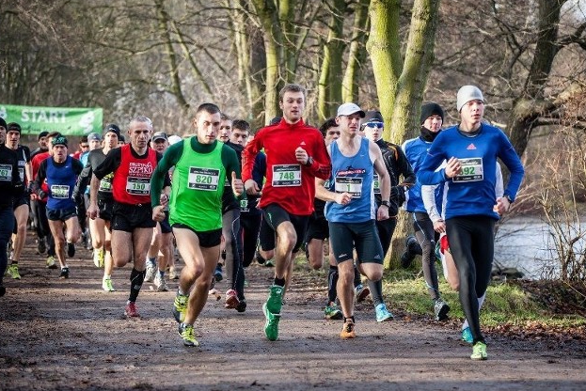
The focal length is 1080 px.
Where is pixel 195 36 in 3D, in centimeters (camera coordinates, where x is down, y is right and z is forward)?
(-550, -338, 3724)

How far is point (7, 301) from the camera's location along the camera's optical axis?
13.1 m

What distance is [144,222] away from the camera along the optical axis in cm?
1182

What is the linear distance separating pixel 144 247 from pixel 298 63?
15.2 meters

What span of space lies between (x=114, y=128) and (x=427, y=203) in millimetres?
5793

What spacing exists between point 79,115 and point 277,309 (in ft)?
80.0

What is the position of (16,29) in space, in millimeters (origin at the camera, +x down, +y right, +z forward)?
(-5517, -9191, 35848)

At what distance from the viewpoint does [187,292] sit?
944cm

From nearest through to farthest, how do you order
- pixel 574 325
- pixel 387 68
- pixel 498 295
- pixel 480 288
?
pixel 480 288 → pixel 574 325 → pixel 498 295 → pixel 387 68

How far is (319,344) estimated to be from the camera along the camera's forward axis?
9.56 metres

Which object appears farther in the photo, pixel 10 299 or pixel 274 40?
pixel 274 40

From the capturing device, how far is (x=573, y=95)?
46.8ft

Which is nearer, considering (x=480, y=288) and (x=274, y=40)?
(x=480, y=288)

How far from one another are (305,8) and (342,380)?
19.5 meters

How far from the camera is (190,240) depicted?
9.17 meters

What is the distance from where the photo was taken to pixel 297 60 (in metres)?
25.5

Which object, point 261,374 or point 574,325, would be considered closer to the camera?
point 261,374

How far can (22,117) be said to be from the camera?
32.6 m

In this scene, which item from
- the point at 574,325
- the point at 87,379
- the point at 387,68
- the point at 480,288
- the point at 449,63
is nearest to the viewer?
the point at 87,379

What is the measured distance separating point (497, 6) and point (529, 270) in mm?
5748

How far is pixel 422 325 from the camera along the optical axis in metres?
11.1

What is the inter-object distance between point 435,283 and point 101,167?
3.89 metres

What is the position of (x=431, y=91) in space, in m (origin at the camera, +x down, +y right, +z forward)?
(-2.32, 3.08, 24.08)
